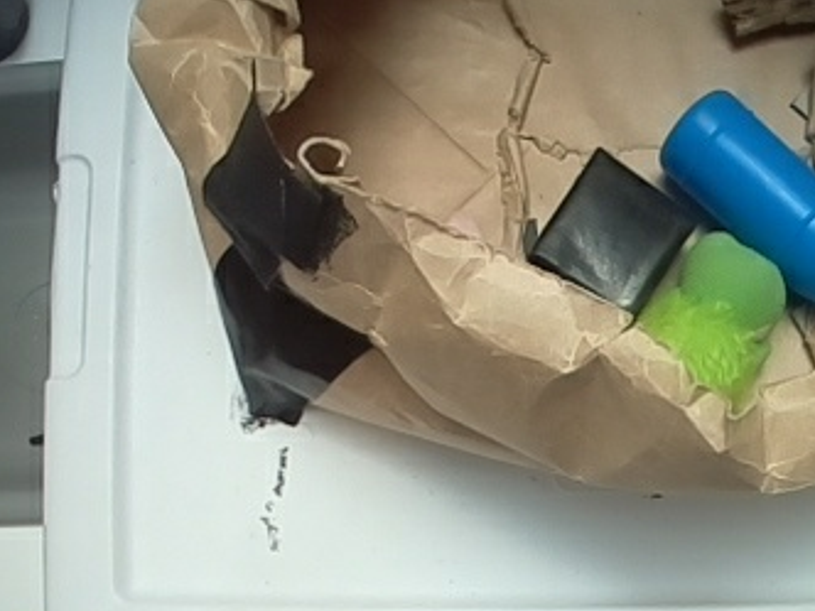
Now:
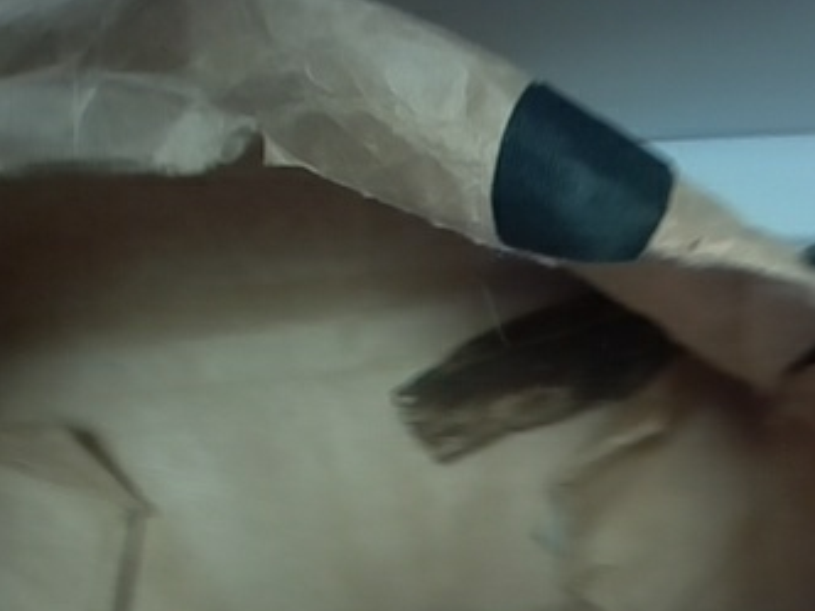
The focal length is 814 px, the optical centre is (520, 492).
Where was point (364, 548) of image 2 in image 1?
[681, 96]
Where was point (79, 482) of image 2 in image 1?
[507, 36]
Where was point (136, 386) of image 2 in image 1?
out of view
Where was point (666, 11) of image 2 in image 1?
out of view
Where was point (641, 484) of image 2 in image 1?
out of view
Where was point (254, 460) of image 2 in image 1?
[617, 35]
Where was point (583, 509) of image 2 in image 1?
out of view
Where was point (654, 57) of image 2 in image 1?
out of view
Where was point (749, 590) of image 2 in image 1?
out of view
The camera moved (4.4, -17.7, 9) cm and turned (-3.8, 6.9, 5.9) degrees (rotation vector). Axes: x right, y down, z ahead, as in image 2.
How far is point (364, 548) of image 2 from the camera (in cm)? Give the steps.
Match in image 1: (681, 96)
Lens distortion: too large to triangulate
Estimated depth: about 18.9 cm
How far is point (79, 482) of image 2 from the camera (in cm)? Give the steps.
Match in image 1: (507, 36)
Lens distortion: too large to triangulate
Estimated depth: about 18.0 cm
